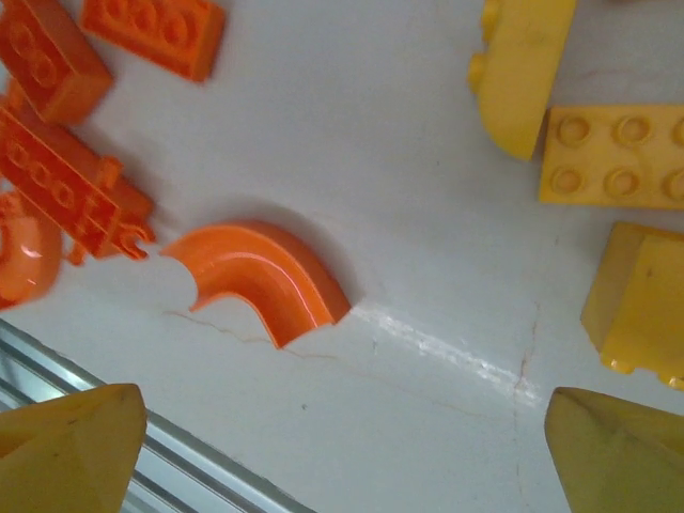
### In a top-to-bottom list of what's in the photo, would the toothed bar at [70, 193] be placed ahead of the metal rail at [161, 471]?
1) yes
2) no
1

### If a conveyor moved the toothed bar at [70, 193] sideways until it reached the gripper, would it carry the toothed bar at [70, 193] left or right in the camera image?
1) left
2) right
2

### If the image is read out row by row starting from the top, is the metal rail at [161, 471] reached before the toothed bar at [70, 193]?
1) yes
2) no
2

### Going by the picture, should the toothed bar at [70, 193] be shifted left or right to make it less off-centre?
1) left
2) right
2

